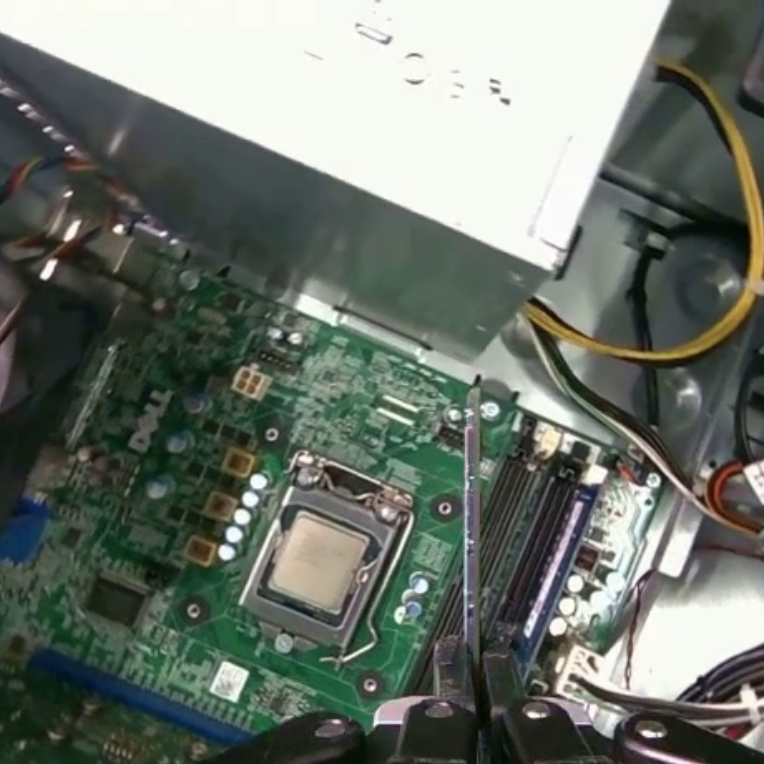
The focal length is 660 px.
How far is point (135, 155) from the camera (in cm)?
17.1
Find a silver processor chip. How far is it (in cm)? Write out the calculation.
Position in the image: (321, 555)
Opposite edges: (301, 601), (334, 521)
Size in pixels = √((334 − 301)² + (601 − 521)²) = 87 px
Physical size ≈ 3.3 cm
Distance from the camera = focal length × physical size / size in pixels = 660 × 3.3 / 87 = 25.0 cm
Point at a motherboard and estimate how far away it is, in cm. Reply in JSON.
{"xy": [231, 563], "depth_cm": 25.9}
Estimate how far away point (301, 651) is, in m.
0.26
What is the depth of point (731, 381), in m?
0.28
